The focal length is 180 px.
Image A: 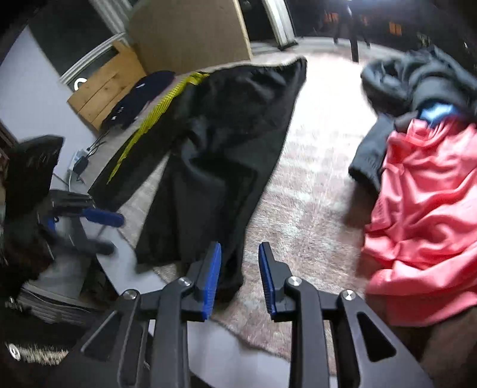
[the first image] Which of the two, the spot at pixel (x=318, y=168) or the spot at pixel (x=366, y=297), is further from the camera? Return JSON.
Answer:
{"answer": "spot at pixel (x=318, y=168)"}
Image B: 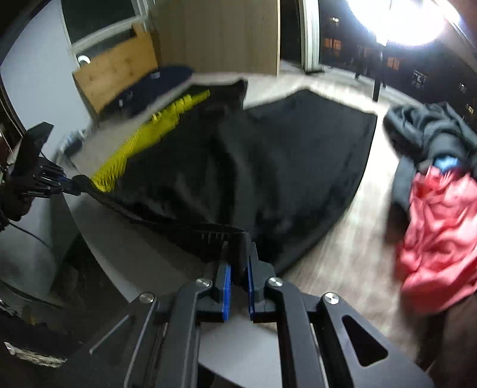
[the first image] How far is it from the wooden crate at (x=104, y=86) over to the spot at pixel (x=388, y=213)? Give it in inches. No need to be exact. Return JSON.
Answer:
{"answer_in": 37}
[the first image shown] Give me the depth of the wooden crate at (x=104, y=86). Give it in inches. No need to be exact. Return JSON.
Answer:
{"answer_in": 20}
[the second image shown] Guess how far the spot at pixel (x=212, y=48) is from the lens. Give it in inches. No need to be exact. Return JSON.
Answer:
{"answer_in": 18}
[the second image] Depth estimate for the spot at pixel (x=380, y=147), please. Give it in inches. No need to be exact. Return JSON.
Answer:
{"answer_in": 10}
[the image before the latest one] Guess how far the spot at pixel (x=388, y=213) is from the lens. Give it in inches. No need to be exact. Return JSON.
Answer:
{"answer_in": 5}
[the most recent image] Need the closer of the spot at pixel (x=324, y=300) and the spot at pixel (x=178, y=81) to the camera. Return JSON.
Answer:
{"answer": "spot at pixel (x=324, y=300)"}
